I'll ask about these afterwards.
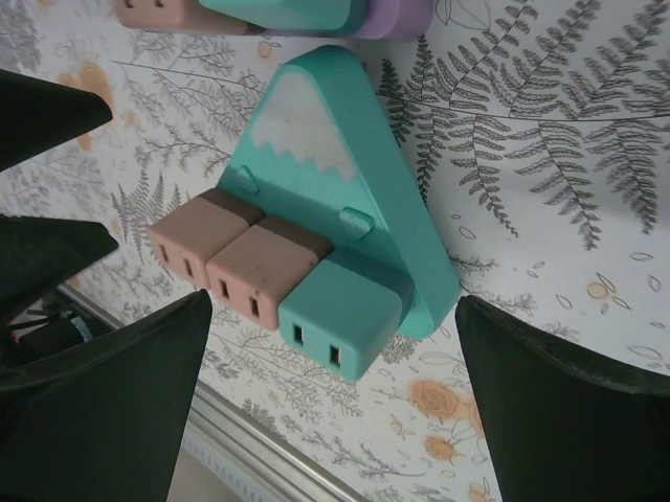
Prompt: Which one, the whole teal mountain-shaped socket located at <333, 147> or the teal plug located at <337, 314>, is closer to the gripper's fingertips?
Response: the teal plug

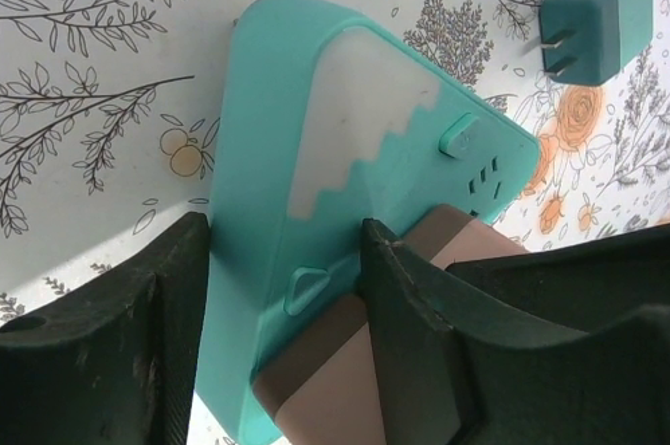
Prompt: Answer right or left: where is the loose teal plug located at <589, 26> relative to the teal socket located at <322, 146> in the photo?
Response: right

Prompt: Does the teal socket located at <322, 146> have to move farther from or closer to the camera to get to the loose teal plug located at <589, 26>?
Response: farther

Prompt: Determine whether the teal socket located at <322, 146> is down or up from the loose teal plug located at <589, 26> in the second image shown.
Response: down

